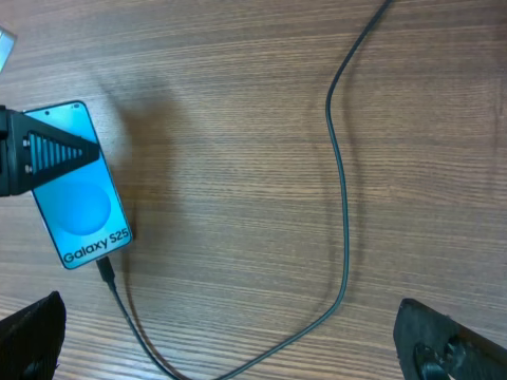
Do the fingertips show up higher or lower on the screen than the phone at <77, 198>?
In the frame, the fingertips appear lower than the phone at <77, 198>.
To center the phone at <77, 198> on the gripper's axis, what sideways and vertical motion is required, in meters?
Move 0.138 m left and 0.064 m down.
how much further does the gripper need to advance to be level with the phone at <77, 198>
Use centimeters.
Around 20.3 cm forward.
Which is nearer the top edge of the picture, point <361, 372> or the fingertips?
The fingertips are nearer the top of the picture than point <361, 372>.
